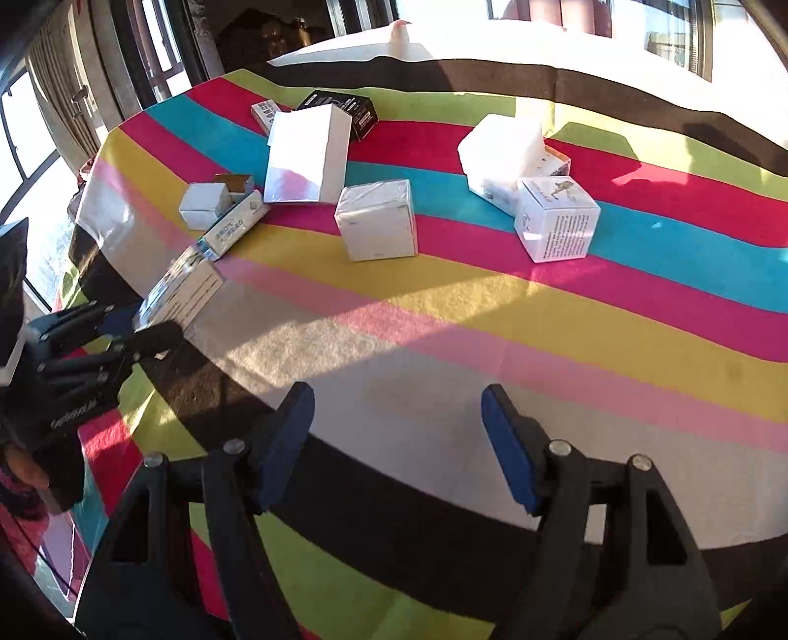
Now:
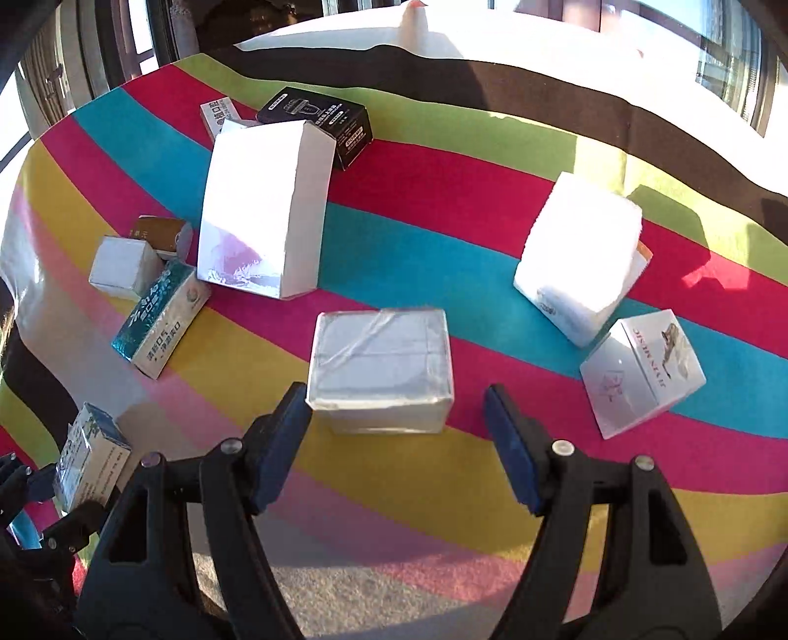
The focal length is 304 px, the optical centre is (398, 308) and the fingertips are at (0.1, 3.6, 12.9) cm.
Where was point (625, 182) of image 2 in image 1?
[555, 122]
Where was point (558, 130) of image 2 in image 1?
[502, 96]
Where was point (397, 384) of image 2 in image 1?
[381, 203]
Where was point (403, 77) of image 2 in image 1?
[395, 77]
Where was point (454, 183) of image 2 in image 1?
[433, 140]
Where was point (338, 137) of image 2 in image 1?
[353, 117]
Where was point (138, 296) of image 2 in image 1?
[216, 218]
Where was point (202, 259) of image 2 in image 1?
[268, 188]
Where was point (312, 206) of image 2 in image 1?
[339, 151]
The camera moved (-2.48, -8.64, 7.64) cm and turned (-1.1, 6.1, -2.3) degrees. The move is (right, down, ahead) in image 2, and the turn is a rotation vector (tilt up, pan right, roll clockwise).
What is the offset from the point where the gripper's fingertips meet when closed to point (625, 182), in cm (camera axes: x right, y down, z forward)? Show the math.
In image 1: (555, 122)
Lens distortion: too large to triangulate
Estimated depth ≈ 15.2 cm
Right of the camera ≈ 15.7 cm
Down from the camera ≈ -8.7 cm
From the fingertips = (right, down, depth) − fingertips = (15.7, -8.7, 15.2) − (0.1, 3.6, 12.9) = (15.6, -12.3, 2.3) cm
Between the fingers? no
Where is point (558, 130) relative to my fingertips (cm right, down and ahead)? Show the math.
In image 1: (502, 96)
Lens distortion: noticeable, but triangulation still works here
Without the rotation = (502, 96) rotated by (1.1, -6.1, 2.3) degrees = (476, 98)
Disparity in x = 476 − 558 = -82 px
Pixels from centre = 476 − 398 = 78 px
Depth = (focal length × move right − pixels from centre × move ahead) ÷ disparity = (304 × (-2.48) − 78 × 7.64) ÷ (-82) = (-753.92 − 595.92) ÷ (-82) = -1349.84 ÷ (-82) = 16.5 cm
Right of the camera ≈ 11.3 cm
Down from the camera ≈ -12.5 cm
From the fingertips = (right, down, depth) − fingertips = (11.3, -12.5, 16.5) − (0.1, 3.6, 12.9) = (11.2, -16.1, 3.6) cm
Between the fingers? no
